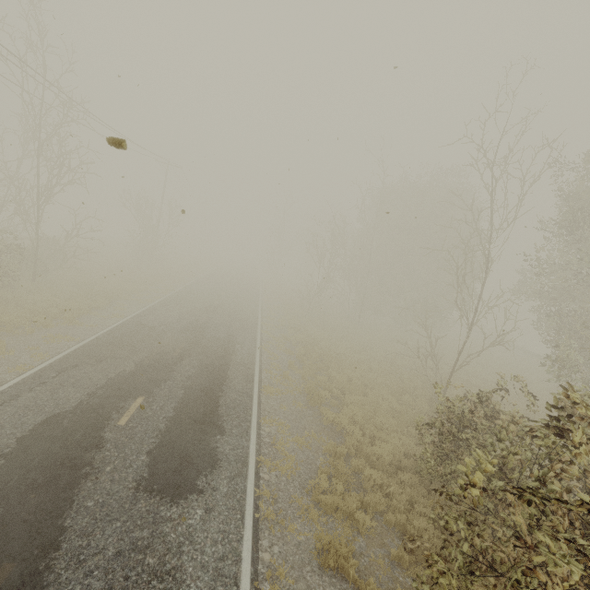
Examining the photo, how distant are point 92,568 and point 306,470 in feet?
16.8

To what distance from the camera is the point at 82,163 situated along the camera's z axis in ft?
53.7

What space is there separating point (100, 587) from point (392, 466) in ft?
26.0

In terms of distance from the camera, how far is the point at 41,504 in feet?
17.8

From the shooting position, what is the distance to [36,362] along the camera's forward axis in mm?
10188

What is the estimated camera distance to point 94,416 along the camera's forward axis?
26.3 ft

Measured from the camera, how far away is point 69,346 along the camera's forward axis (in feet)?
38.9

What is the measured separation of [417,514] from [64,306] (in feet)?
59.1

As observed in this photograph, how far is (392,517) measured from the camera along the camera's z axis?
7238 millimetres

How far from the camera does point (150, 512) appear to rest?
5820 mm

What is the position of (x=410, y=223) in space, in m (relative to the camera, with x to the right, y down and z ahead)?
(11.05, -6.83, 28.19)

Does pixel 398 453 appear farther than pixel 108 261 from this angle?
No

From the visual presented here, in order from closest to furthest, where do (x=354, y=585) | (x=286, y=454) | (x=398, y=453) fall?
(x=354, y=585), (x=286, y=454), (x=398, y=453)

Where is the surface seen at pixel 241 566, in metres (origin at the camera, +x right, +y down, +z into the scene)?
(-0.98, 4.92, 5.34)

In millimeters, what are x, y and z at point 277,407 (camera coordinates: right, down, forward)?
(-683, 4257, 11211)

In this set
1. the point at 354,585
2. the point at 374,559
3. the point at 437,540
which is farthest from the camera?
the point at 437,540

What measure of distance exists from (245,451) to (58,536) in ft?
13.7

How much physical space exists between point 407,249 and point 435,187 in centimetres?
625

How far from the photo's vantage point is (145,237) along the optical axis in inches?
1251

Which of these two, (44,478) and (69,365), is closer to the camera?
(44,478)

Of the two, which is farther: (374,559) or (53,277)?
(53,277)
